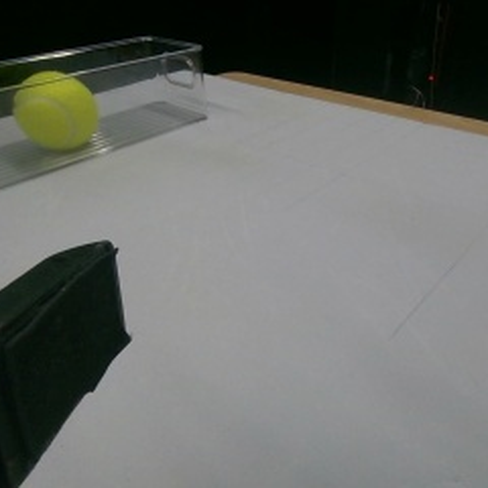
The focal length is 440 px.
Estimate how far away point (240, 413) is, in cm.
17.7
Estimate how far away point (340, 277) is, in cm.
24.9
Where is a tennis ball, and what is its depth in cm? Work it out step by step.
Pixel: (53, 100)
Endpoints: (29, 137), (82, 84)
Size in pixels = sqrt((82 - 29)^2 + (137 - 84)^2) = 75 px
Physical size ≈ 6.0 cm
Distance from the camera = focal length * physical size / size in pixels = 440 * 6.0 / 75 = 35.2 cm
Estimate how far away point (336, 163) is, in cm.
37.5
